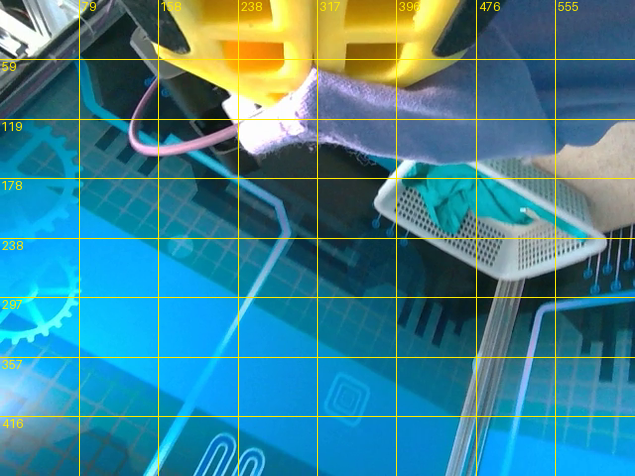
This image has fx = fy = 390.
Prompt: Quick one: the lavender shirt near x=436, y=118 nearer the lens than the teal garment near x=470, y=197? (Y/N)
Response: Y

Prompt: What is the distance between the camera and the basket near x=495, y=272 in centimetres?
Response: 82.3cm

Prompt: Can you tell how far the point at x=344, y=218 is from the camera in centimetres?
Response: 80.3cm

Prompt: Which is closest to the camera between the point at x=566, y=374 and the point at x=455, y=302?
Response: The point at x=566, y=374

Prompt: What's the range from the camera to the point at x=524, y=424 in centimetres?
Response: 66.6cm

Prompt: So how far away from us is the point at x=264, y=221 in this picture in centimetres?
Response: 74.4cm

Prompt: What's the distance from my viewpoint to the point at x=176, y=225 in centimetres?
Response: 68.9cm

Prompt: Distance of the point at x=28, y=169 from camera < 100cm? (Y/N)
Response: Y

